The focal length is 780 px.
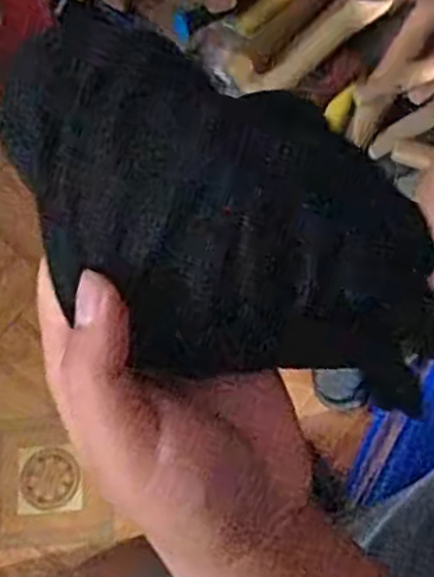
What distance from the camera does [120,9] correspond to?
1.09m

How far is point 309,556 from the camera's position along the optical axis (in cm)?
29.6

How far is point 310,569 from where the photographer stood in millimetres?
294

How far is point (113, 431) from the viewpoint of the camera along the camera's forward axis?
249 mm

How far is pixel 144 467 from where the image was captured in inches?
9.96

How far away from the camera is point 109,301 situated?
25.3 centimetres

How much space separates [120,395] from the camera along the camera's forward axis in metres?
0.25

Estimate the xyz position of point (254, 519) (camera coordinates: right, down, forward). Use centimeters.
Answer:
(1.4, 8.3, 28.4)

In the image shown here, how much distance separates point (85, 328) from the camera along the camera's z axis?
250 mm

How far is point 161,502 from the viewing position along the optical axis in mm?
257
